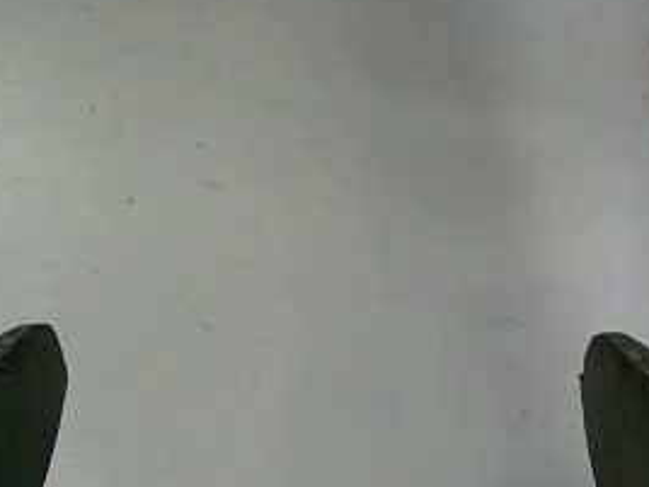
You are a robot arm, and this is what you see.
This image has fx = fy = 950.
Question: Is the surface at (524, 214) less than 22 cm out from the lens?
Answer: no

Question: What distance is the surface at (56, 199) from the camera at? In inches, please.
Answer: 12.6

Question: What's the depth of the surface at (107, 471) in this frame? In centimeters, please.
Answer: 33.1

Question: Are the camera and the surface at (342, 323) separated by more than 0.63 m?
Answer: no

